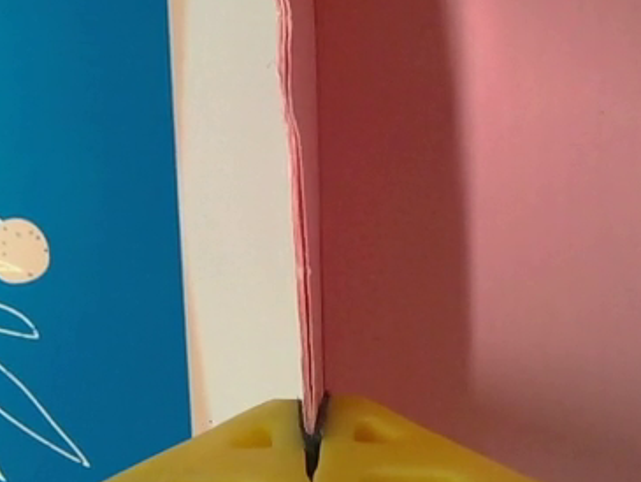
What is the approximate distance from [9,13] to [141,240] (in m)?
0.137

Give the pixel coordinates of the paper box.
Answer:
(585, 199)

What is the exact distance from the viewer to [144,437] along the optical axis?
1.336ft

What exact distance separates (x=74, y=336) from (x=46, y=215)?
0.230 feet

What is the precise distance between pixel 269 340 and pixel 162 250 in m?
0.081

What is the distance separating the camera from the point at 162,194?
376mm

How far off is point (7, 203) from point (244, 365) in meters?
0.159

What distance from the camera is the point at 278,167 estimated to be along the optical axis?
0.383 m

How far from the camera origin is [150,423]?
1.332ft

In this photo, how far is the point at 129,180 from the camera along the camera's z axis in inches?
14.63

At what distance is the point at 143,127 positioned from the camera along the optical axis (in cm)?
36.6

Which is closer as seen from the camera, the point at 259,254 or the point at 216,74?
the point at 216,74

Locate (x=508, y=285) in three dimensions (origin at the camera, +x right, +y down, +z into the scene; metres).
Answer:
(0.029, 0.007, 0.107)

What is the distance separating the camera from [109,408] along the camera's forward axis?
1.312ft

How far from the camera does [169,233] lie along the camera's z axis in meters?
0.382

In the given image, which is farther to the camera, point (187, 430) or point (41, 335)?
point (187, 430)

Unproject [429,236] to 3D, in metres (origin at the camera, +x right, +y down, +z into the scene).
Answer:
(0.016, -0.001, 0.105)
